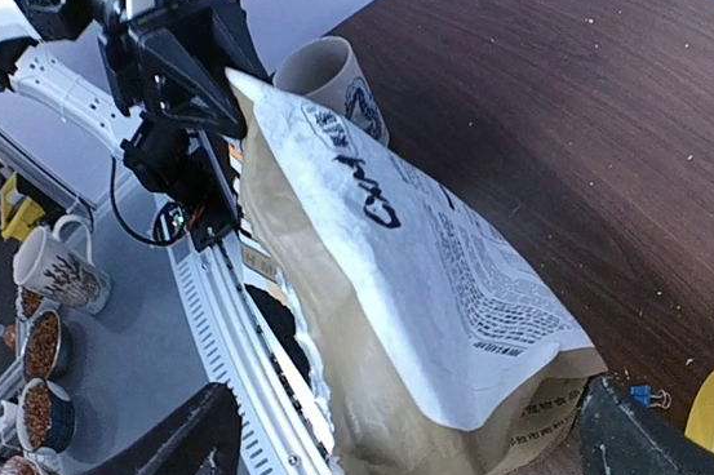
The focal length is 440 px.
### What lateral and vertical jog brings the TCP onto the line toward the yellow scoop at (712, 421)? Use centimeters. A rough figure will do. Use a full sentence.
The planar move that aligns the end effector with the yellow scoop at (712, 421) is 22 cm right and 16 cm down.

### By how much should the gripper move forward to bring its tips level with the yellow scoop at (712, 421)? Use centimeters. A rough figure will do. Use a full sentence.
The approach depth from the fingertips to the yellow scoop at (712, 421) is about 7 cm.

